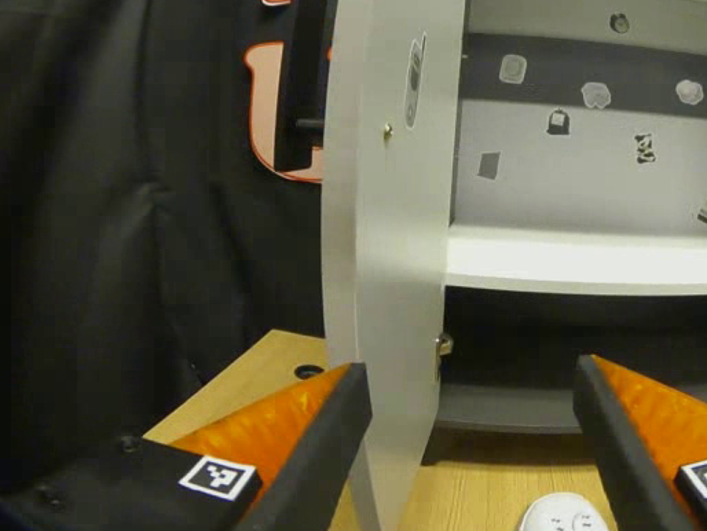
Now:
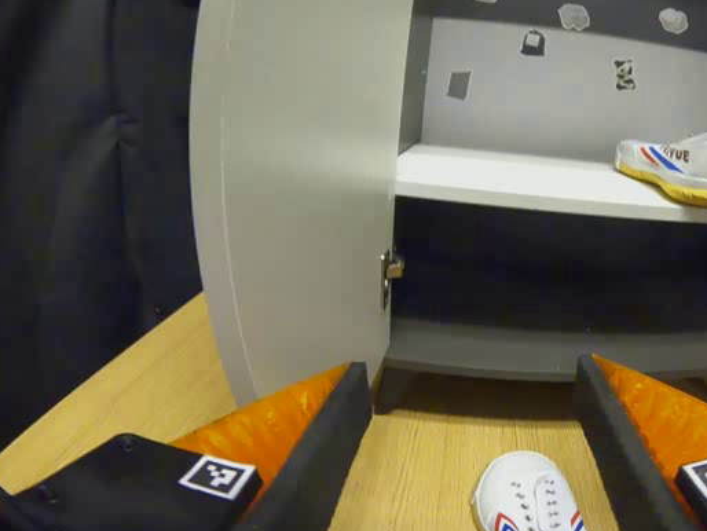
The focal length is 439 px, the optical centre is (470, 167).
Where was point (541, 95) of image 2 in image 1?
[567, 173]
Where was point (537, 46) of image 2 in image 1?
[562, 125]
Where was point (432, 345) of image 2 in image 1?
[476, 407]
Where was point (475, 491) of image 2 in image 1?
[518, 527]
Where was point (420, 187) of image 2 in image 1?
[468, 278]
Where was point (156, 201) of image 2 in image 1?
[191, 265]
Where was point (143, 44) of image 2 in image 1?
[174, 112]
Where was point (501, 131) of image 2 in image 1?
[531, 205]
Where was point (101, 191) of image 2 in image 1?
[136, 255]
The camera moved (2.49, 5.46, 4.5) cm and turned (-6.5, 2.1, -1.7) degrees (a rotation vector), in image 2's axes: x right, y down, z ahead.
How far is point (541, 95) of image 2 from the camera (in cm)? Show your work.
Same point in image 1: (567, 173)
Lens distortion: too large to triangulate
Depth ≈ 66.3 cm
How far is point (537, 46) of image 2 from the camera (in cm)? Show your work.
Same point in image 1: (562, 125)
Lens distortion: too large to triangulate
Depth ≈ 64.7 cm
